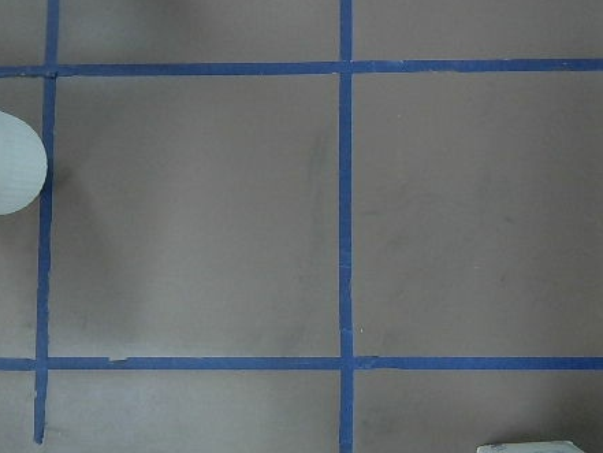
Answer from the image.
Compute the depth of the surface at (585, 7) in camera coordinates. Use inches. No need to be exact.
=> 20
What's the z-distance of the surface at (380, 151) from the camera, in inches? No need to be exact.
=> 20
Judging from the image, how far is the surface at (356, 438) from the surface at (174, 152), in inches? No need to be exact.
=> 11
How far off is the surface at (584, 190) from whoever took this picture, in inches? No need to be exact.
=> 20
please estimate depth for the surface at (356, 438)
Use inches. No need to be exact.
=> 19
